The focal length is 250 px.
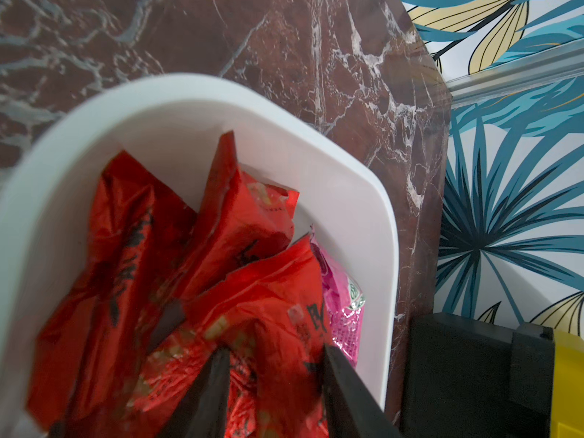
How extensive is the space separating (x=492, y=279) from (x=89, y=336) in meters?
0.532

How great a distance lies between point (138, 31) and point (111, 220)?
82 mm

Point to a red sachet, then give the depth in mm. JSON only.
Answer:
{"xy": [266, 287], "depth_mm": 84}

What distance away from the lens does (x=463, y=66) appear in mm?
439

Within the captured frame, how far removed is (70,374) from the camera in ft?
0.246

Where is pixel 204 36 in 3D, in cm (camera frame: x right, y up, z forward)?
(-4.7, 9.0, 12.6)

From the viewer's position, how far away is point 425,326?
0.336m

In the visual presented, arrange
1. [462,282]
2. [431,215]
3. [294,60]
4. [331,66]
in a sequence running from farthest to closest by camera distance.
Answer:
[462,282], [431,215], [331,66], [294,60]

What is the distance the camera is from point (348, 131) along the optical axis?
0.226m

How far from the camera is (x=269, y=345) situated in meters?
0.079

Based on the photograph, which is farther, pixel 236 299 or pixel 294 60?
pixel 294 60

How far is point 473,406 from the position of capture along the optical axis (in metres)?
0.285

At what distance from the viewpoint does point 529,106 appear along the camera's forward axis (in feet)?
1.402

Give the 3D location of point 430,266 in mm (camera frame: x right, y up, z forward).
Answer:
(215, -70, 402)

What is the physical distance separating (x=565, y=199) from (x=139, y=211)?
54.5cm

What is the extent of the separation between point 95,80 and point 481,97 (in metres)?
0.579

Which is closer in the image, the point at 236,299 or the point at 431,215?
the point at 236,299

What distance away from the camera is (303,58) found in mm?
181
